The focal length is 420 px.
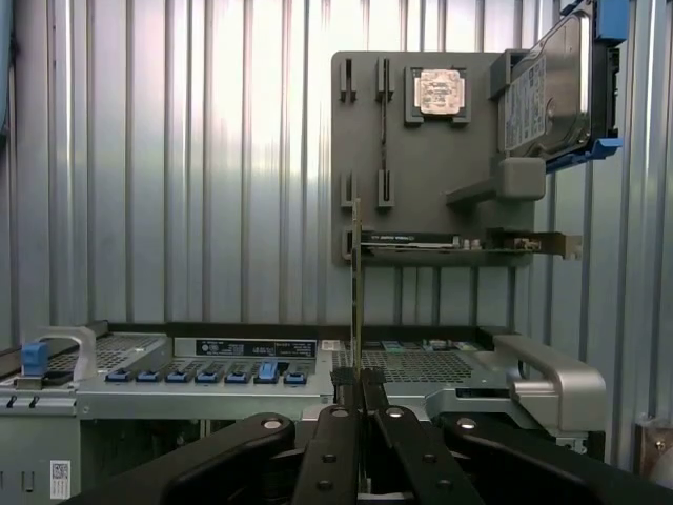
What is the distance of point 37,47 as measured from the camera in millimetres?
418

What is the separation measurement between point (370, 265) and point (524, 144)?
0.591ft

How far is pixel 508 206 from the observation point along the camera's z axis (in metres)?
0.422

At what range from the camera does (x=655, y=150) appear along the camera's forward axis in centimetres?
43.6

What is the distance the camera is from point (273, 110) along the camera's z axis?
0.424 m

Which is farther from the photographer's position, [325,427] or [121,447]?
[121,447]

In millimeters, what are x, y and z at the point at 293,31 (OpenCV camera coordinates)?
(-43, -233, 423)

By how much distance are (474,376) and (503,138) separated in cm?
23.3

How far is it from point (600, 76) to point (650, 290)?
0.911 feet

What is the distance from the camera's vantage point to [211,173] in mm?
424

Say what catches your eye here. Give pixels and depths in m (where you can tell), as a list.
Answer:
- hard drive [542, 89]: 0.326 m
- bracketed card [442, 245]: 0.348 m
- ram [355, 284]
- gray tray [421, 159]: 0.417 m
- ribbed metal table [159, 159]: 0.423 m
- square processor chip [437, 92]: 0.404 m

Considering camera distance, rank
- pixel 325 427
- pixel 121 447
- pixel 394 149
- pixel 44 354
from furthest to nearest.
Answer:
pixel 394 149 → pixel 121 447 → pixel 44 354 → pixel 325 427

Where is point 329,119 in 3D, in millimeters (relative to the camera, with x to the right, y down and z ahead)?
(-6, -142, 425)

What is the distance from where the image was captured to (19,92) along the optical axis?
1.375ft

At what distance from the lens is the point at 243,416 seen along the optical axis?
0.857 ft

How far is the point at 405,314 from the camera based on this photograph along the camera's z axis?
430 mm

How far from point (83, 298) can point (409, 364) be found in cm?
33.5

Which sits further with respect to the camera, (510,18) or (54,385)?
(510,18)
